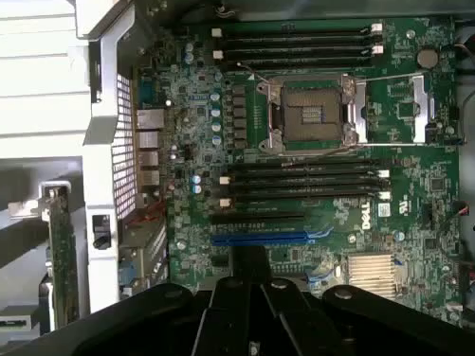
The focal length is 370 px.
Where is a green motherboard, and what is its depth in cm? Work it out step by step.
Location: (347, 194)
Edge pixels: (159, 172), (458, 170)
Apparent size = √((458 − 159)² + (172 − 170)²) = 299 px
Real size ≈ 28.7 cm
Depth = focal length × real size / apparent size = 370 × 28.7 / 299 = 35.5 cm
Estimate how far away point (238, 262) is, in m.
0.133
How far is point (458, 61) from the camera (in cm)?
35.4
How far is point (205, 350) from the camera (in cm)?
7.5
